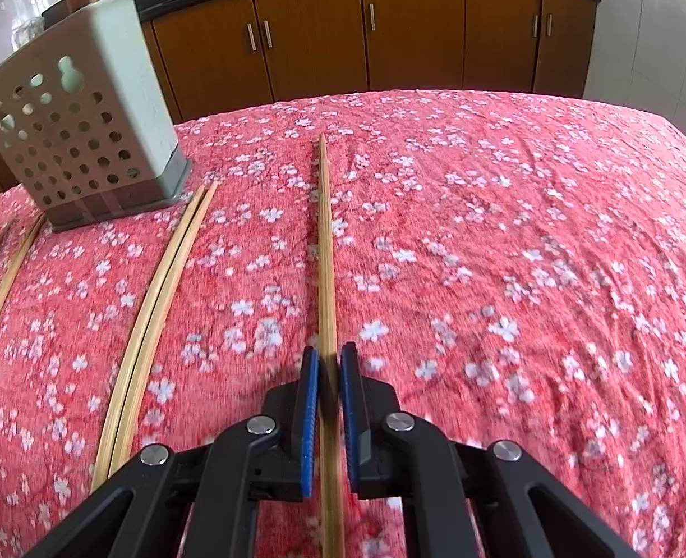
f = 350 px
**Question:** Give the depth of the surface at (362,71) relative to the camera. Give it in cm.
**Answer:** Roughly 117.0cm from the viewpoint.

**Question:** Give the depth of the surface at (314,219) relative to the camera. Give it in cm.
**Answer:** Roughly 18.6cm from the viewpoint.

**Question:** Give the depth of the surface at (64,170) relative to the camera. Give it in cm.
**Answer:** Roughly 17.1cm from the viewpoint.

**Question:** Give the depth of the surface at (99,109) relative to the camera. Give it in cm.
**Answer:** Roughly 14.4cm from the viewpoint.

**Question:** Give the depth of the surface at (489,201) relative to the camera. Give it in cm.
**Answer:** Roughly 18.7cm from the viewpoint.

